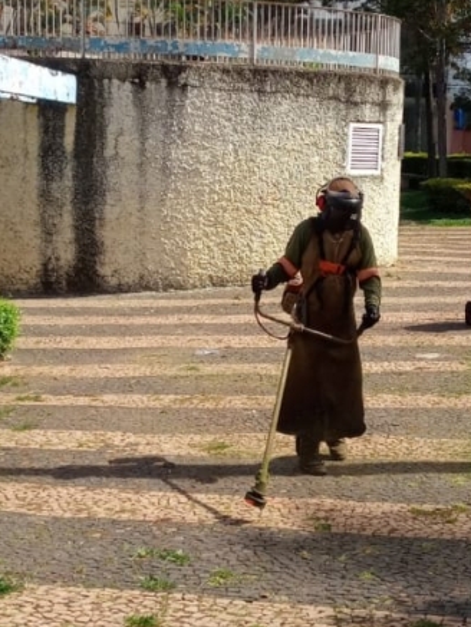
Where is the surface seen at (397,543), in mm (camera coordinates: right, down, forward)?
(777, 1102, 5719)

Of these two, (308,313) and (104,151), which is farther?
(104,151)

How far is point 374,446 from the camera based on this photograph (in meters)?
7.61

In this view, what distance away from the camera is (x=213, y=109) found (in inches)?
564

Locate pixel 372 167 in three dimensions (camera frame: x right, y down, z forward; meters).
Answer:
(1.85, -1.98, 15.92)

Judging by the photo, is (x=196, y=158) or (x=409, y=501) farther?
(x=196, y=158)

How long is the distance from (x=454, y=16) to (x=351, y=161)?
13376 mm

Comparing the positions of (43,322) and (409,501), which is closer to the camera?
(409,501)

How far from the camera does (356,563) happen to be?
5420mm

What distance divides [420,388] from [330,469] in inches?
99.6

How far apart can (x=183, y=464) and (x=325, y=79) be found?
8923 millimetres

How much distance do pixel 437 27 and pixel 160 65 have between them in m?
15.2

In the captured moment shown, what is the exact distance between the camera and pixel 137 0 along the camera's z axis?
1390 cm

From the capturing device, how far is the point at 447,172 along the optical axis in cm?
3353

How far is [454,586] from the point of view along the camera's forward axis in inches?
201

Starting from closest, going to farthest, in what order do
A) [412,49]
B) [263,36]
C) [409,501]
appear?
[409,501]
[263,36]
[412,49]

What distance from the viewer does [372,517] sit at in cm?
617

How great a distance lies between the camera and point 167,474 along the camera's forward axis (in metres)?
6.91

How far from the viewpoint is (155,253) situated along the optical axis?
14401mm

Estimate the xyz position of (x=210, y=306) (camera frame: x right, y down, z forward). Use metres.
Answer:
(-0.29, -0.09, 13.57)

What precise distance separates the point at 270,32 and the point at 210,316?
4.01 metres

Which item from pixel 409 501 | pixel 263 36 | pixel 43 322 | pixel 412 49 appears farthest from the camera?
pixel 412 49

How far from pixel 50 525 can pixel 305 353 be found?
197 centimetres
